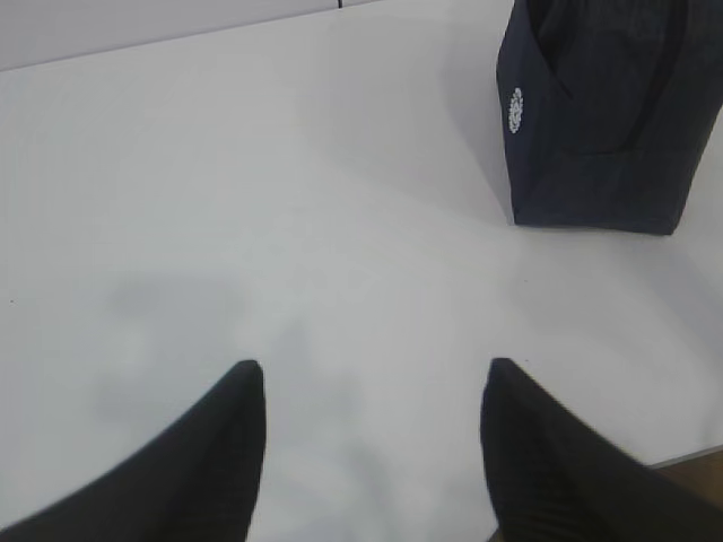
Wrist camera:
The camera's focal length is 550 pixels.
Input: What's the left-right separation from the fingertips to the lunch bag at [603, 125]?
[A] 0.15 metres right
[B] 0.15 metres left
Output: [A] 0.15 metres right
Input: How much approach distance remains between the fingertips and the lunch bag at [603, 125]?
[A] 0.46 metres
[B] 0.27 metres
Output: [B] 0.27 metres
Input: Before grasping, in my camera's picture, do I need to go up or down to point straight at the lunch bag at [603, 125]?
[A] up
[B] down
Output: [A] up
